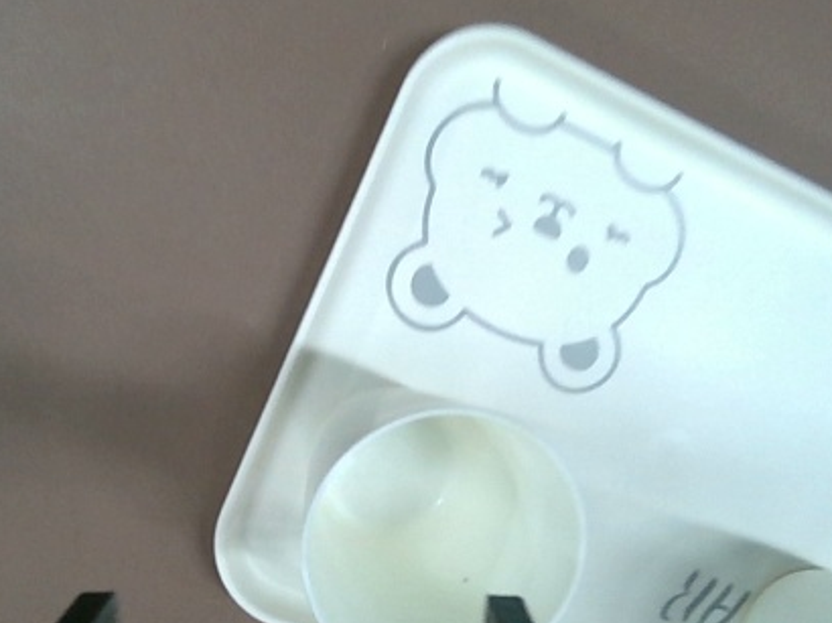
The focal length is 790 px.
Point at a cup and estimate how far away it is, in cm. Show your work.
Position in the image: (445, 508)
Endpoints: (307, 518), (577, 576)
Apparent span = sqrt((577 - 307)^2 + (576 - 518)^2) = 276 px
Real span: about 9.1 cm
Depth = focal length * real span / apparent span = 790 * 9.1 / 276 = 26.0 cm
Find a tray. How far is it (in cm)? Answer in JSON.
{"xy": [751, 366], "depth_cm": 30.2}
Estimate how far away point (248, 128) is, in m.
0.265
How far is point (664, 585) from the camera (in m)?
0.311
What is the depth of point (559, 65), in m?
0.269
